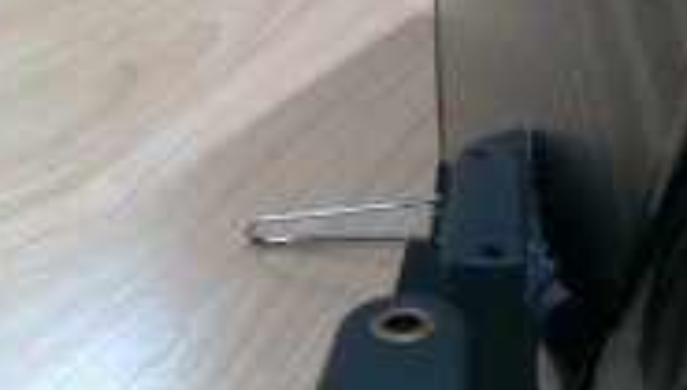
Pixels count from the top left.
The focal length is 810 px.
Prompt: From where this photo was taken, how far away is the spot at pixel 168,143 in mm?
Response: 322

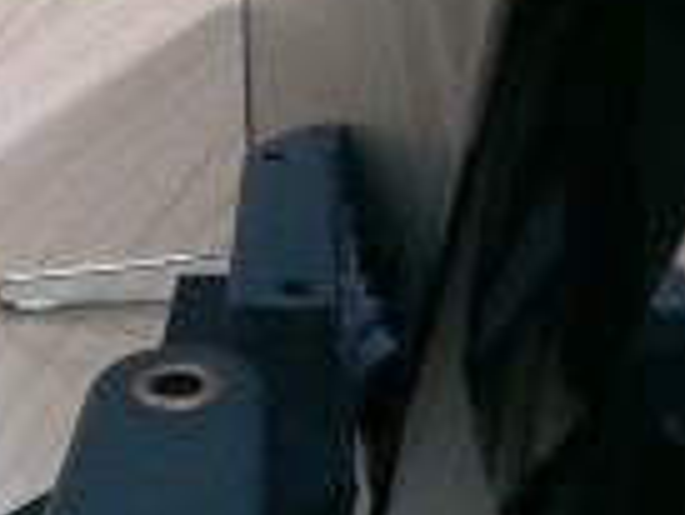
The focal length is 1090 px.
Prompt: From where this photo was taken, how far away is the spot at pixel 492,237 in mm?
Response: 71

